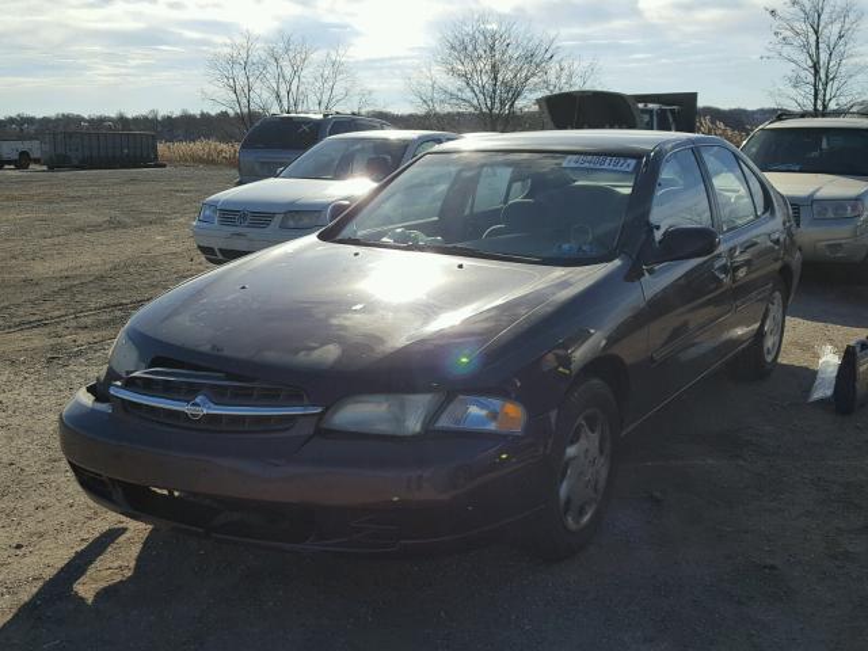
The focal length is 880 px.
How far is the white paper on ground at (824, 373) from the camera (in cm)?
579.3
